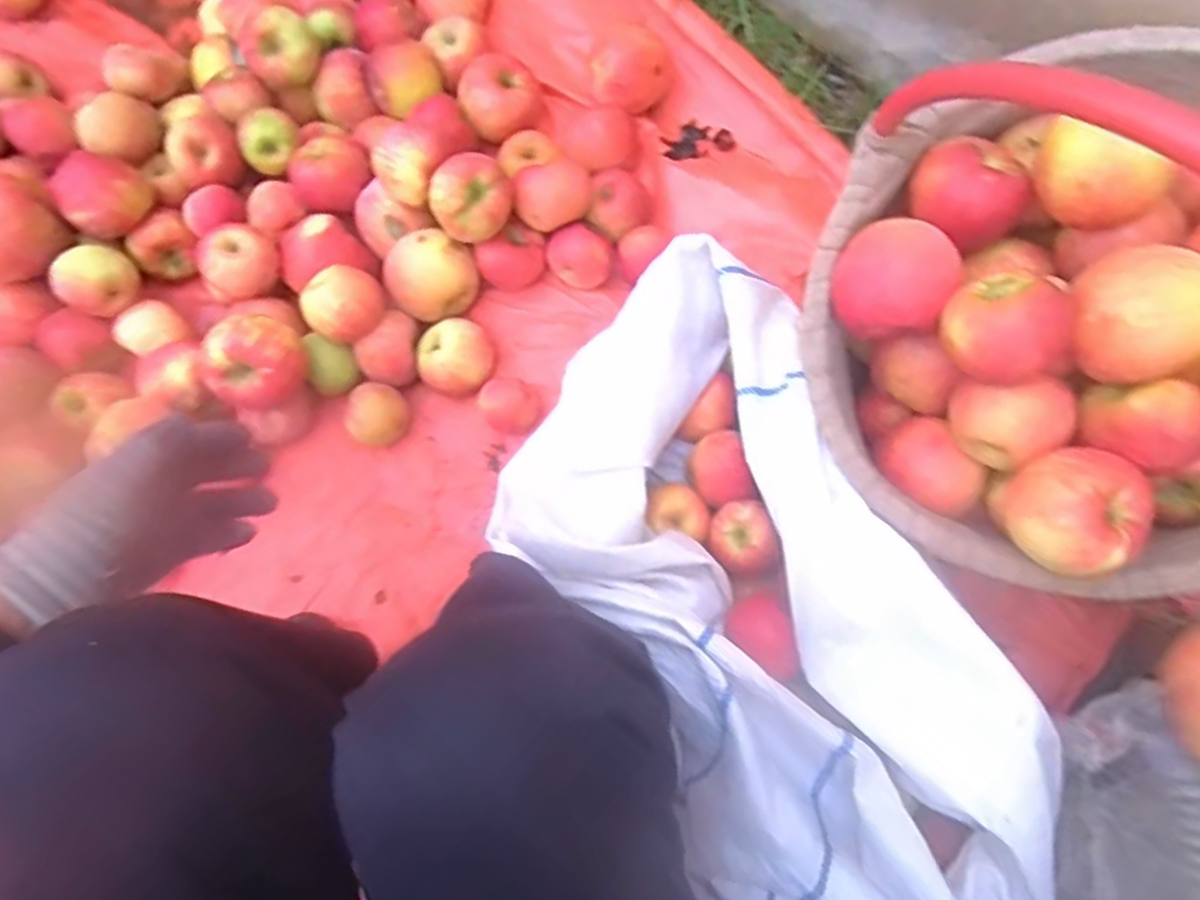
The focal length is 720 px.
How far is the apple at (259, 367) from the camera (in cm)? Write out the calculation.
Endpoints: (197, 361), (308, 361)
Real size ~ 10.2 cm
Size in the image = 308 - 197 = 111 px
Distance = focal length * real size / size in the image = 720 * 10.2 / 111 = 66.2 cm
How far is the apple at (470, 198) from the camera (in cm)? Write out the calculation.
Endpoints: (470, 152), (470, 244)
Real size ~ 8.4 cm
Size in the image = 244 - 152 = 92 px
Distance = focal length * real size / size in the image = 720 * 8.4 / 92 = 65.7 cm
